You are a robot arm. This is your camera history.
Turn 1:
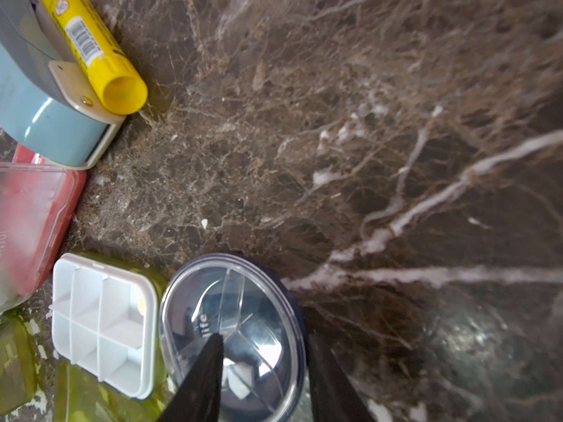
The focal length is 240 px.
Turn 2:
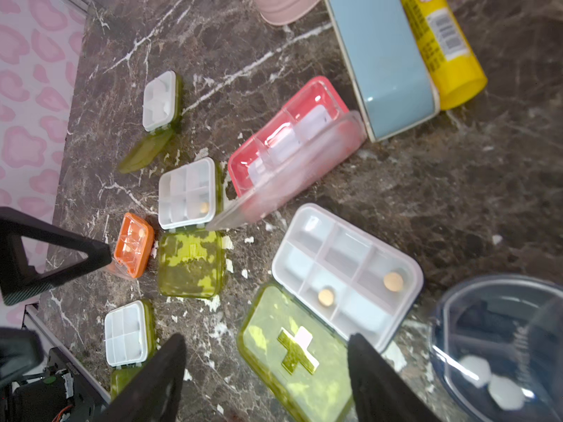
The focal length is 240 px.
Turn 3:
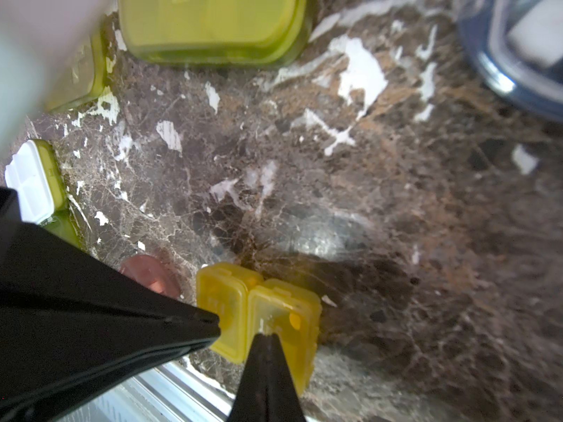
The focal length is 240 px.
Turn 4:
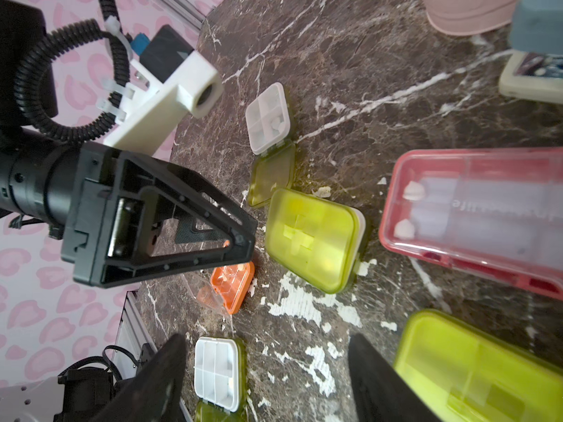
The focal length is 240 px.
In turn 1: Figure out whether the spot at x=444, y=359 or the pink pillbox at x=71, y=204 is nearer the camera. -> the spot at x=444, y=359
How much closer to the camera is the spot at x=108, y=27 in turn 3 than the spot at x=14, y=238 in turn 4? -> 315 millimeters
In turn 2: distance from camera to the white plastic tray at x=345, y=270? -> ~167 millimeters
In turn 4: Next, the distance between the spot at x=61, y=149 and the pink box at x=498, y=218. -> ~260 millimeters
